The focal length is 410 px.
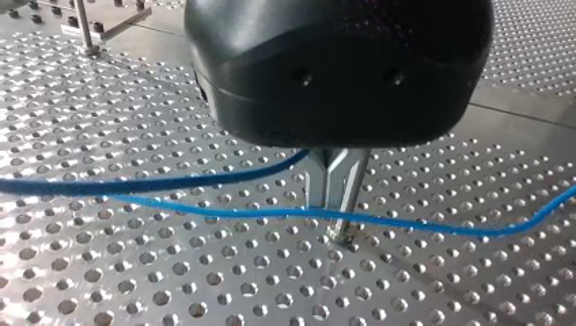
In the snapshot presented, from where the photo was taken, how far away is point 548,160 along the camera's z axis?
35.2 centimetres

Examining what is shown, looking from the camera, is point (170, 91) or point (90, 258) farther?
point (170, 91)

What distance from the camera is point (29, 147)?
0.291 meters

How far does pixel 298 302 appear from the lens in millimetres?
220

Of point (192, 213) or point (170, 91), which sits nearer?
point (192, 213)

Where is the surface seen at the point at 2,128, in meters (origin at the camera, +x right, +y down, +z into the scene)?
(-0.213, -0.035, 0.303)

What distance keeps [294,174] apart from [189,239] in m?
0.091

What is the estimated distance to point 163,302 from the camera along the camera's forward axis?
213mm

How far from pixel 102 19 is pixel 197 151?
0.845ft

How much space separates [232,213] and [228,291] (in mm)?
56

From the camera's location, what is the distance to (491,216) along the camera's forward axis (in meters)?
0.291

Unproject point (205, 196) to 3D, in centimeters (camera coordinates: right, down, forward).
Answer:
(-5.7, 1.3, 27.1)

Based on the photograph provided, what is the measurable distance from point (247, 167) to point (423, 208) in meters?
0.127

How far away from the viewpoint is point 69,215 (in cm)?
24.9

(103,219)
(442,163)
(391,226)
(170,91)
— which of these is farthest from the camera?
(170,91)

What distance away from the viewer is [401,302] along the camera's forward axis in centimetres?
22.9

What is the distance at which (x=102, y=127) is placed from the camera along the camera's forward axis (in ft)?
1.041

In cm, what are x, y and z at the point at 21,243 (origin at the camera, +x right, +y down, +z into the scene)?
(-15.1, 3.8, 22.9)

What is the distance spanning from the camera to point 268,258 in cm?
24.0

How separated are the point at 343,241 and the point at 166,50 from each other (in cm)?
29.0

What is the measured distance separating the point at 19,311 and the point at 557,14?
0.813 m

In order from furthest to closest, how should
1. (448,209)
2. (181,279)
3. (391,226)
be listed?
(448,209) → (391,226) → (181,279)

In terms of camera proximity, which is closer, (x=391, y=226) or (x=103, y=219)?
(x=103, y=219)
